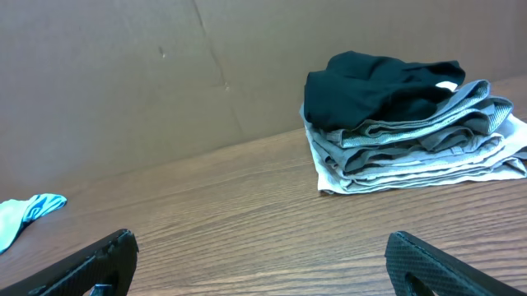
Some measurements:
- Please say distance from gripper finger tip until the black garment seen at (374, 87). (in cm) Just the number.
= 32.1
